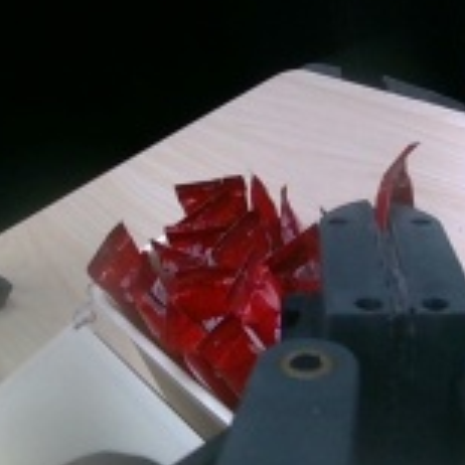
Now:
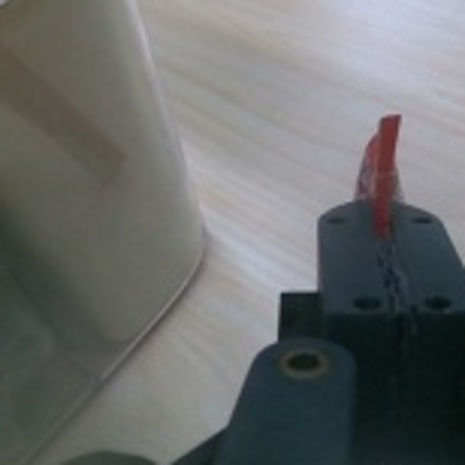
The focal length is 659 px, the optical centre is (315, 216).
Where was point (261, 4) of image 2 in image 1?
out of view
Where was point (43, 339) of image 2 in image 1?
out of view
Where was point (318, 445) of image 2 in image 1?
on the gripper
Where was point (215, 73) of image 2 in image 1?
out of view
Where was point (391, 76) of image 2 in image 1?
out of view
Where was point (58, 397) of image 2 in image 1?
out of view
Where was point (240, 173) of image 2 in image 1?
out of view
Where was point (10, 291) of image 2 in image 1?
out of view
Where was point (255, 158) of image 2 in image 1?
out of view
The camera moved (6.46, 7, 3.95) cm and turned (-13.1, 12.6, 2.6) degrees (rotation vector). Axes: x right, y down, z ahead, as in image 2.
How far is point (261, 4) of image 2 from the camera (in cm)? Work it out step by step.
Same point in image 1: out of view, so can't triangulate
Depth by eye ~ 37.0 cm
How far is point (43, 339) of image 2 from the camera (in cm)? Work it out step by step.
Same point in image 1: out of view, so can't triangulate
Depth by eye ~ 19.2 cm
